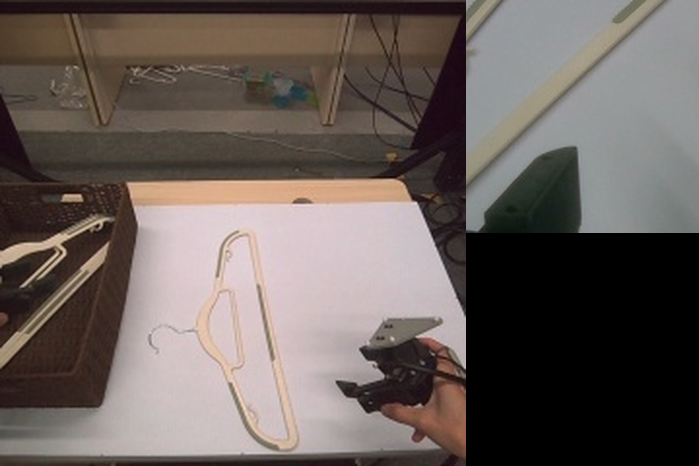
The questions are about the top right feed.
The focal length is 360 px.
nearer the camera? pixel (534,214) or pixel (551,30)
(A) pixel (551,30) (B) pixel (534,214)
B
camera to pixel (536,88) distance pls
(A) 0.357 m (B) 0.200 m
B
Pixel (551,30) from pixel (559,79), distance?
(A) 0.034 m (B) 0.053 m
A
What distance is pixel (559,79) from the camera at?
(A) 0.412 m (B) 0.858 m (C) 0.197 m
C
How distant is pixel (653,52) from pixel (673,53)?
0.011 m.
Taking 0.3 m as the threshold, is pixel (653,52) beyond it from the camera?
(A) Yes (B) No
B
